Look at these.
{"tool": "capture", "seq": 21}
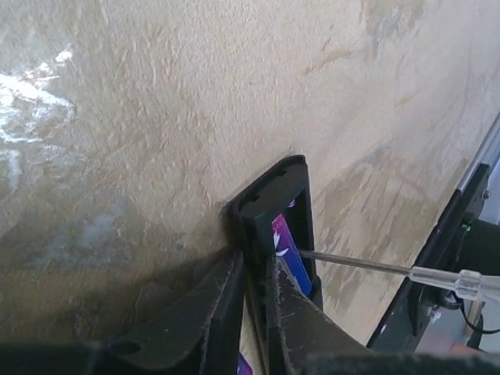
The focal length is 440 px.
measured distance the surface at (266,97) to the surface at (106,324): 8.2 centimetres
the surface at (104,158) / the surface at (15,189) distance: 2.0 centimetres
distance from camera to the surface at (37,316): 9.9 centimetres
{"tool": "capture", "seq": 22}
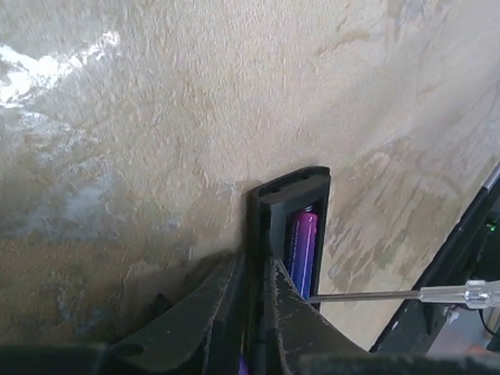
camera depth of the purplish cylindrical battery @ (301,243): 15.7 centimetres
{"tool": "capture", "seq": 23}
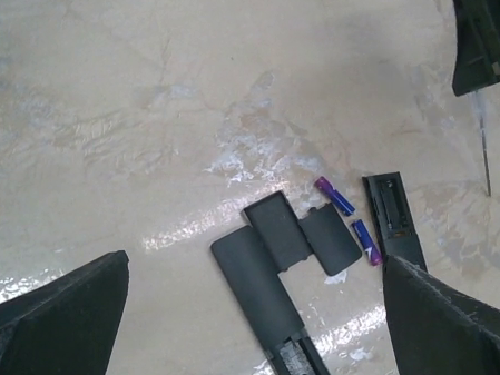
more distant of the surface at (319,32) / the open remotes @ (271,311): The surface at (319,32)
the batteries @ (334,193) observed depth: 38.3 centimetres
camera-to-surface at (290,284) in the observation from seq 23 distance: 36.2 centimetres
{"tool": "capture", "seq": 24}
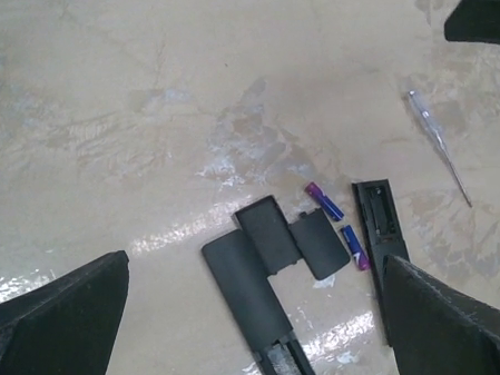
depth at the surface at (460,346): 8.5 centimetres
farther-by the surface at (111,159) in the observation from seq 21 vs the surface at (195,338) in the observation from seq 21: 2.2 centimetres
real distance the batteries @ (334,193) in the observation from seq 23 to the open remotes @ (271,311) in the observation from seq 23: 11.7 centimetres
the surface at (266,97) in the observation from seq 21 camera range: 14.2 centimetres
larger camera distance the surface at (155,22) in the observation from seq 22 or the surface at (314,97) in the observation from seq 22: The surface at (314,97) in the observation from seq 22
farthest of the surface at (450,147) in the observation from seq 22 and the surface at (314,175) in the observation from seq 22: The surface at (450,147) in the observation from seq 22
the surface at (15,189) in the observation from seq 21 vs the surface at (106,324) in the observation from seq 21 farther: The surface at (106,324) in the observation from seq 21
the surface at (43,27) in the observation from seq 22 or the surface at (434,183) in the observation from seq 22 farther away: The surface at (434,183) in the observation from seq 22
